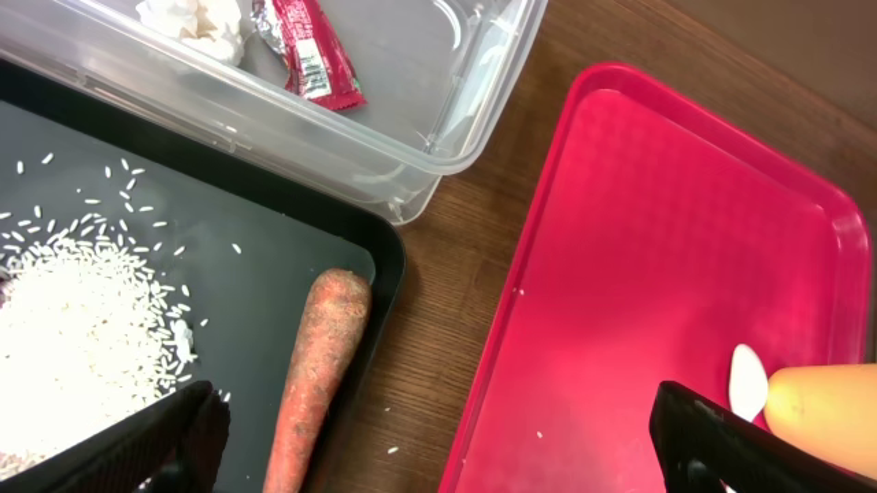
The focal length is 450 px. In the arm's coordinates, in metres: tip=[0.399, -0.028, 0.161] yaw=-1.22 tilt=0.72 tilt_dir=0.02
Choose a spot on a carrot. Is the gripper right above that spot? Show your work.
Carrot: pixel (318, 370)
Spot straight below the gripper: (357, 368)
Offset right in the image ≈ -0.021 m
Offset up in the image ≈ -0.001 m
Image right, in the arm's axes = (cos(yaw), sin(yaw)) = (cos(-1.22), sin(-1.22)) = (0.344, -0.939)
Image up, in the arm's axes = (-sin(yaw), cos(yaw)) = (0.939, 0.344)
Move = offset right × image right + offset up × image up = -0.021 × (0.344, -0.939) + (-0.001) × (0.939, 0.344) = (-0.008, 0.019) m
Goal = tip + move = (0.399, -0.028) + (-0.008, 0.019) = (0.391, -0.009) m
Length of the move = √((-0.008)² + 0.019²) = 0.021 m
Lined up (within 0.02 m)? 0.021 ≥ 0.02, so no
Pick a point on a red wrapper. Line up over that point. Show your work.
Red wrapper: pixel (309, 55)
Spot straight below the gripper: (357, 368)
Offset right in the image ≈ -0.037 m
Offset up in the image ≈ 0.183 m
Image right, in the arm's axes = (cos(yaw), sin(yaw)) = (cos(-1.22), sin(-1.22)) = (0.344, -0.939)
Image up, in the arm's axes = (-sin(yaw), cos(yaw)) = (0.939, 0.344)
Move = offset right × image right + offset up × image up = -0.037 × (0.344, -0.939) + 0.183 × (0.939, 0.344) = (0.159, 0.098) m
Goal = tip + move = (0.399, -0.028) + (0.159, 0.098) = (0.558, 0.070) m
Length of the move = √(0.159² + 0.098²) = 0.187 m
Lined up before the move (within 0.02 m)? 0.187 ≥ 0.02, so no
